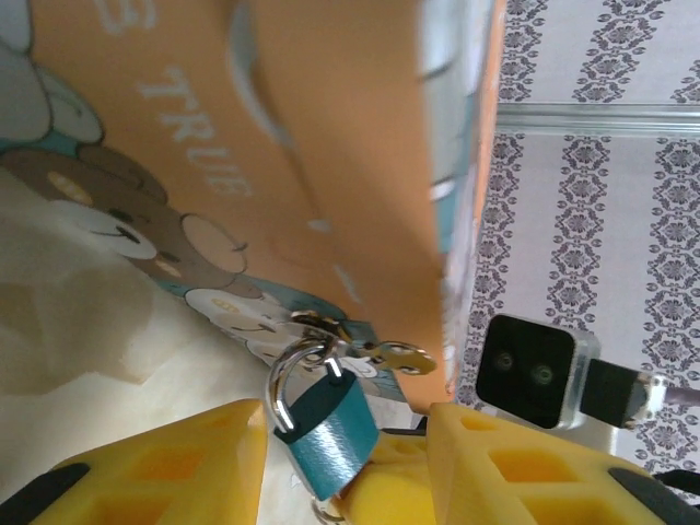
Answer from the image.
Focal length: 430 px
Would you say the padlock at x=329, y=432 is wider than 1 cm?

yes

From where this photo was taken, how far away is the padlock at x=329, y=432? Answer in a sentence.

The padlock at x=329, y=432 appears at a camera distance of 10.6 cm.

